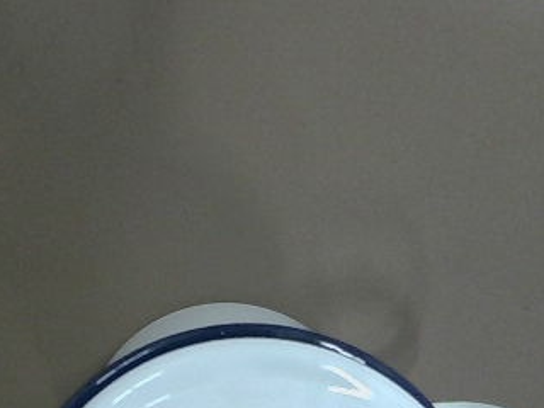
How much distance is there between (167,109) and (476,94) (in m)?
0.106

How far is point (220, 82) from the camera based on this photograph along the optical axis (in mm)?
273

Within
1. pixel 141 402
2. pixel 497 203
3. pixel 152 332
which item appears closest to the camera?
pixel 141 402

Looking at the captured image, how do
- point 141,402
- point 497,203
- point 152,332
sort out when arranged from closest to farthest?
point 141,402 < point 152,332 < point 497,203

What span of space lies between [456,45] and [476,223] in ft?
0.202

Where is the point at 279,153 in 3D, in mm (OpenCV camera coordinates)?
(2, -17, 276)

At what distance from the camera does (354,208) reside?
0.278 m

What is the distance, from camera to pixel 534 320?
0.936 ft

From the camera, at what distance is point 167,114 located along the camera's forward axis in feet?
0.890

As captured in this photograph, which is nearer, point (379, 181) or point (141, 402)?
point (141, 402)

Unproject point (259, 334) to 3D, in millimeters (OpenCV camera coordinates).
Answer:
(-3, 29, 176)

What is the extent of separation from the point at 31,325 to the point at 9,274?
0.019 meters

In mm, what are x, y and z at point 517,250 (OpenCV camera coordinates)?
(84, 16, 285)

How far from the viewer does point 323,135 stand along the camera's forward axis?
277mm

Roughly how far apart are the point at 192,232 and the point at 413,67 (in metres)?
0.095

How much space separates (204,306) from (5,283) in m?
0.069

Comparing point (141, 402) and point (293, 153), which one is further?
point (293, 153)

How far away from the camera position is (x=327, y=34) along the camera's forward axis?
278 mm

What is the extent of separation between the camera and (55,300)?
0.873 feet

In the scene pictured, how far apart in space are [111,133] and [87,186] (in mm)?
20

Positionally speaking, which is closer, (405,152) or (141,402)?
(141,402)

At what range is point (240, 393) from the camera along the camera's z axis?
169mm

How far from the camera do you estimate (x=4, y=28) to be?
0.869 ft
